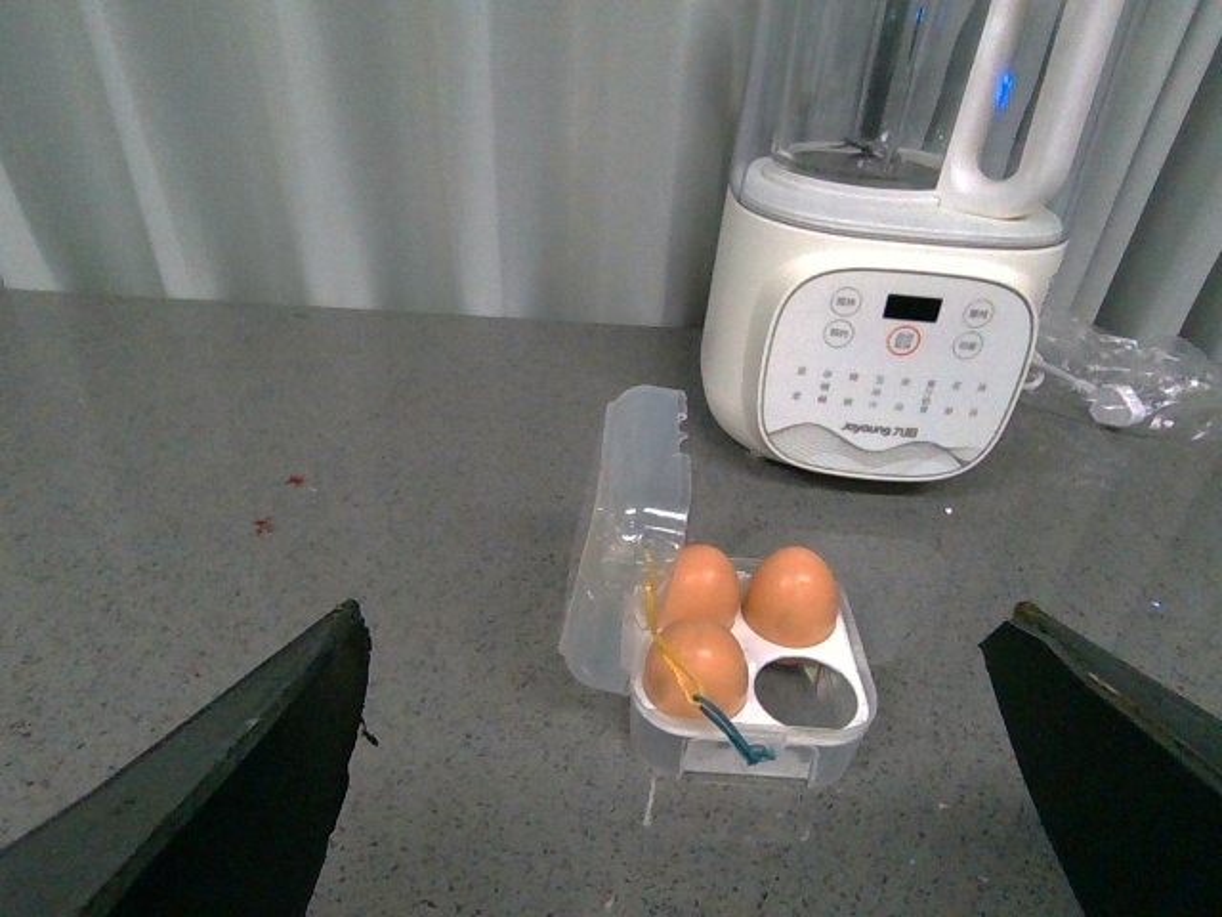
From the image, the width of the egg @ [791, 606] is estimated at 4.0 centimetres.
From the lens, the egg @ [791, 606] is about 32.5 centimetres away.
